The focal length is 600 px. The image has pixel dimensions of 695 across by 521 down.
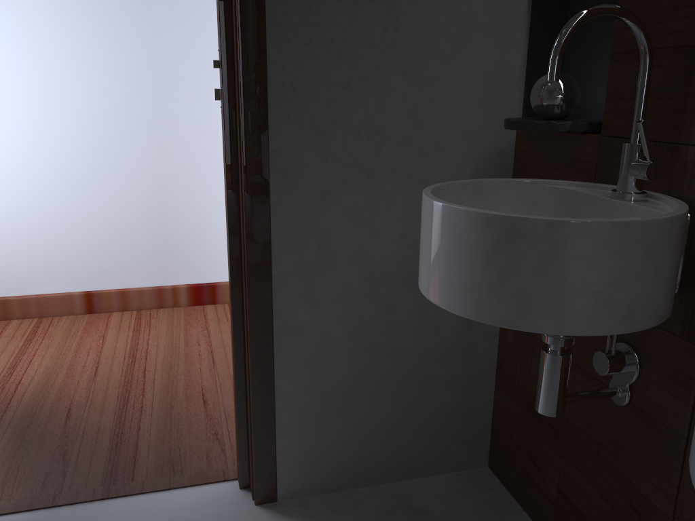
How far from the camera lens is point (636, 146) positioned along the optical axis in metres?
1.00

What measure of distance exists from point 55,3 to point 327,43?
178 centimetres

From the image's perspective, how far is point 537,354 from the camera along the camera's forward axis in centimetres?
144

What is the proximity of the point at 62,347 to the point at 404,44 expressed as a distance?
192 cm

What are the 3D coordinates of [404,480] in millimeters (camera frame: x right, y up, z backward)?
(158, -606, -1657)

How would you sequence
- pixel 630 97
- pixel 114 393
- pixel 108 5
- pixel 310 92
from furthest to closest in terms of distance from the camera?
1. pixel 108 5
2. pixel 114 393
3. pixel 310 92
4. pixel 630 97

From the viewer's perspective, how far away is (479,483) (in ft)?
5.42

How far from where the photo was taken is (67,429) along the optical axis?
6.17 ft

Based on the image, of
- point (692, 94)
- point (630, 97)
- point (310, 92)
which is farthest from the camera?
point (310, 92)

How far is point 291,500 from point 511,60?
123 cm

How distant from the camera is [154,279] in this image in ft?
9.55

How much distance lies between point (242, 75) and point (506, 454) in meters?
1.17

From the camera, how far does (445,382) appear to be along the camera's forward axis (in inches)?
63.4

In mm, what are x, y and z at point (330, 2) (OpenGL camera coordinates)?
(-37, 549, -1279)

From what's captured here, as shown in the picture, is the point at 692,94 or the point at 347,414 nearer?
the point at 692,94

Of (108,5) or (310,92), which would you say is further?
(108,5)

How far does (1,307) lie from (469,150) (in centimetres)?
232

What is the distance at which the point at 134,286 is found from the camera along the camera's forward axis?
2.90 m

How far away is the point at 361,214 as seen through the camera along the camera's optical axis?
142cm

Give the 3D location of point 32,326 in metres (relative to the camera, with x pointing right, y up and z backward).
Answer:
(-1.41, -0.30, -2.70)

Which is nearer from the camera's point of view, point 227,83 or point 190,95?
point 227,83

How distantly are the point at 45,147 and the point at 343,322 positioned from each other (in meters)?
1.86

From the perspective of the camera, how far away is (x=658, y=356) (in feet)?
3.48
